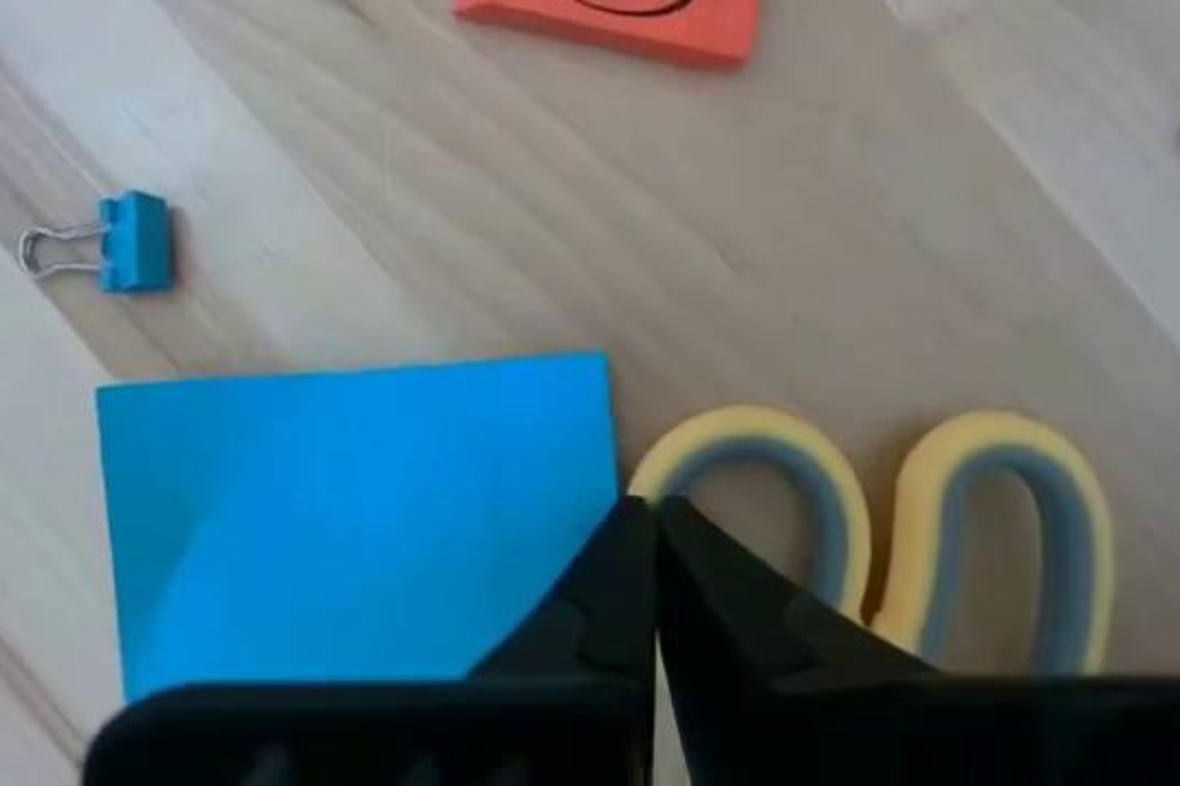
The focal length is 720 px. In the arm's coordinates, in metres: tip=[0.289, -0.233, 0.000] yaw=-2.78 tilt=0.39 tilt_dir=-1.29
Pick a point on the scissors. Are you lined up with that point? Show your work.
Scissors: pixel (859, 522)
Going straight down, the gripper lands at: (644, 521)
Offset right in the picture ≈ 0.029 m
Offset up in the picture ≈ 0.002 m
Picture right, in the arm's axes = (cos(yaw), sin(yaw)) = (cos(-2.78), sin(-2.78)) = (-0.935, -0.354)
Picture up, in the arm's axes = (-sin(yaw), cos(yaw)) = (0.354, -0.935)
Move = offset right · picture right + offset up · picture up = 0.029 · (-0.935, -0.354) + 0.002 · (0.354, -0.935) = (-0.026, -0.012) m
Target = tip + move = (0.289, -0.233) + (-0.026, -0.012) = (0.263, -0.245) m
Distance to move = √((-0.026)² + (-0.012)²) = 0.029 m
Lined up (within 0.02 m)? 0.029 ≥ 0.02, so no
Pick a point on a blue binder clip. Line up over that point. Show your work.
Blue binder clip: pixel (113, 238)
Going straight down, the gripper lands at: (644, 521)
Offset right in the picture ≈ -0.081 m
Offset up in the picture ≈ 0.043 m
Picture right, in the arm's axes = (cos(yaw), sin(yaw)) = (cos(-2.78), sin(-2.78)) = (-0.935, -0.354)
Picture up, in the arm's axes = (-sin(yaw), cos(yaw)) = (0.354, -0.935)
Move = offset right · picture right + offset up · picture up = -0.081 · (-0.935, -0.354) + 0.043 · (0.354, -0.935) = (0.091, -0.012) m
Target = tip + move = (0.289, -0.233) + (0.091, -0.012) = (0.380, -0.245) m
Distance to move = √(0.091² + (-0.012)²) = 0.092 m
Lined up before moving (within 0.02 m)? 0.092 ≥ 0.02, so no
